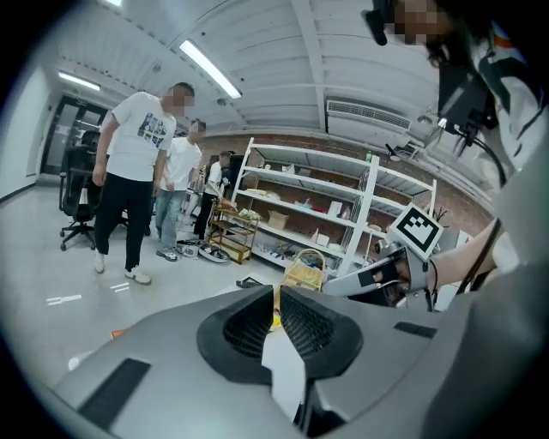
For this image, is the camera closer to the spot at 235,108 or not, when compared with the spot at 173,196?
no
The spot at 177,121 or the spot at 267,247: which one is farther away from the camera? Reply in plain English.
Measured from the camera, the farther of the spot at 177,121 and the spot at 267,247 is the spot at 177,121.
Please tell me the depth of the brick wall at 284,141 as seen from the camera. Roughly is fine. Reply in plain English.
From the viewpoint of this photo, the brick wall at 284,141 is 2.5 m away.
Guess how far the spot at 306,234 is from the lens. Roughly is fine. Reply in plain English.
The distance between the lens and the spot at 306,234 is 2.3 m.
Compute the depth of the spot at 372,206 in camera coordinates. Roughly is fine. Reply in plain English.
The distance from the camera to the spot at 372,206 is 1.9 m.
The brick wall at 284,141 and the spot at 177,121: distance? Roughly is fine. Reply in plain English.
Straight-line distance, the brick wall at 284,141 to the spot at 177,121: 3.5 m.
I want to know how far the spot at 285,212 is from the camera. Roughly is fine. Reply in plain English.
The scene depth at the spot at 285,212 is 2.5 m.
